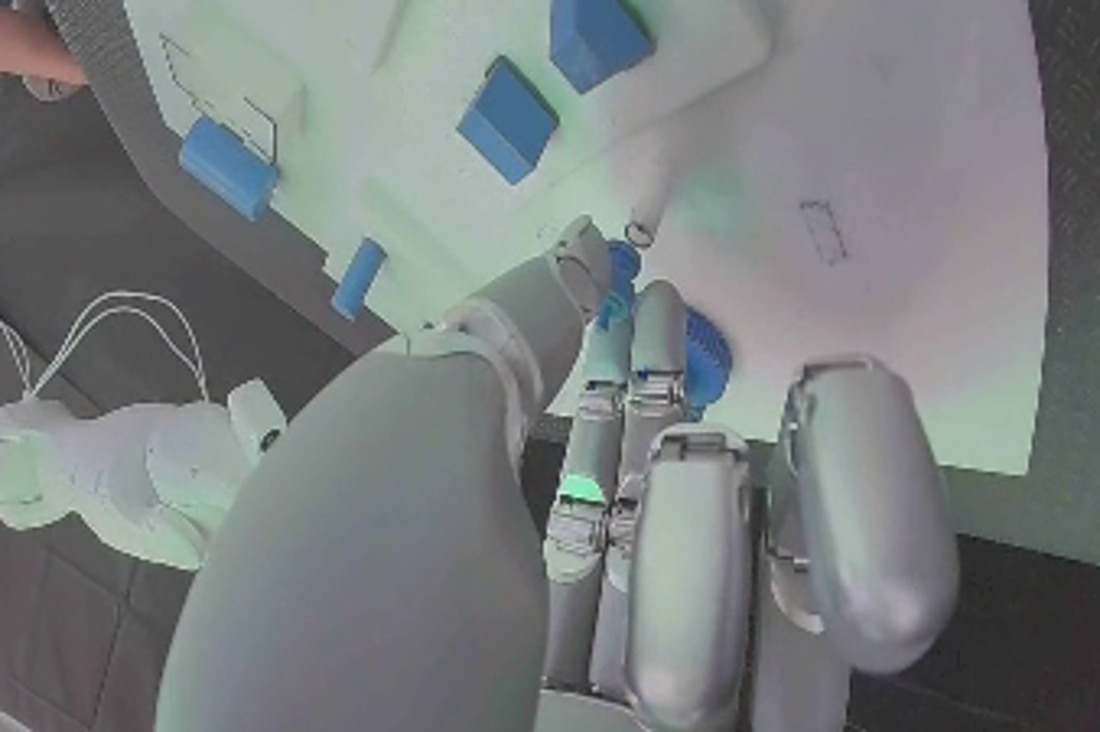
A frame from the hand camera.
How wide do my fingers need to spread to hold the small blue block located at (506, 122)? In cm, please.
2.0 cm
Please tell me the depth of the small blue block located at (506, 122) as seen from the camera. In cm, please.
10.3 cm
